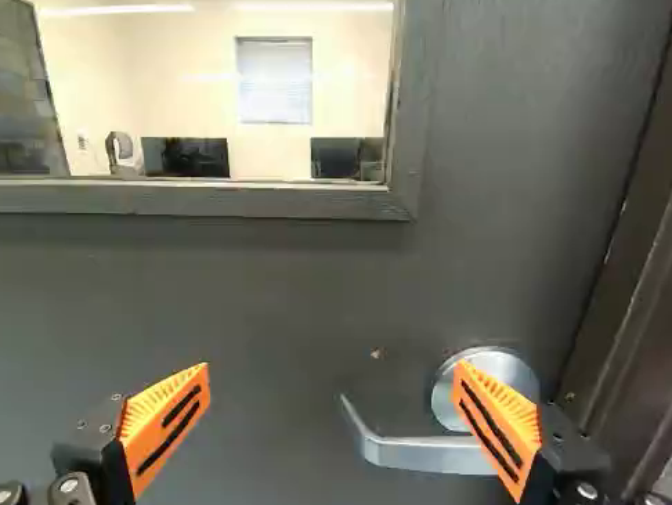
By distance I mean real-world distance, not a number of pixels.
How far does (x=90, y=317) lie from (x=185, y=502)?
231 mm

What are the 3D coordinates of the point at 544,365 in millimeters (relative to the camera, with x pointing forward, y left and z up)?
(266, -170, -93)

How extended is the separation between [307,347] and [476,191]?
6.87 inches

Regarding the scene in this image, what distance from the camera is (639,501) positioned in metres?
0.096

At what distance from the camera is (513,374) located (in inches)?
10.19

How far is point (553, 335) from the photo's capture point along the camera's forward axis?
0.260 m

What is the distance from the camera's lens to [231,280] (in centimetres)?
25.9

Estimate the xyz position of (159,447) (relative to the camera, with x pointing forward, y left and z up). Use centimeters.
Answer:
(13.0, 7.7, -8.4)

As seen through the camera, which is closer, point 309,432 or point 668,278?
point 668,278

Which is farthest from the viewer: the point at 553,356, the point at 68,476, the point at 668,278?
the point at 553,356

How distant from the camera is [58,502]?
0.085 m

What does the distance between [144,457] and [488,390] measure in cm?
14.8

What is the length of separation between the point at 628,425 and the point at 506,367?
0.079 metres

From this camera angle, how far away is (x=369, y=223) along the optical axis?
0.806ft

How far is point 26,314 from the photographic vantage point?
27.3 cm

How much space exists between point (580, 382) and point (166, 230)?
33.9cm

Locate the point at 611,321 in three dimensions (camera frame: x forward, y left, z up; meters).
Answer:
(0.233, -0.193, -0.049)

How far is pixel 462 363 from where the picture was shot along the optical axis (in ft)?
0.574

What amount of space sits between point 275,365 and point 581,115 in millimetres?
283

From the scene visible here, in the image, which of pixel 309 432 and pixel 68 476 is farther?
pixel 309 432

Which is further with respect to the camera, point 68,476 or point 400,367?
point 400,367

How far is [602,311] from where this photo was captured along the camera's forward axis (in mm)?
241

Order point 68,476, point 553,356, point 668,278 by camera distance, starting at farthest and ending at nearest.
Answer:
point 553,356 > point 668,278 > point 68,476
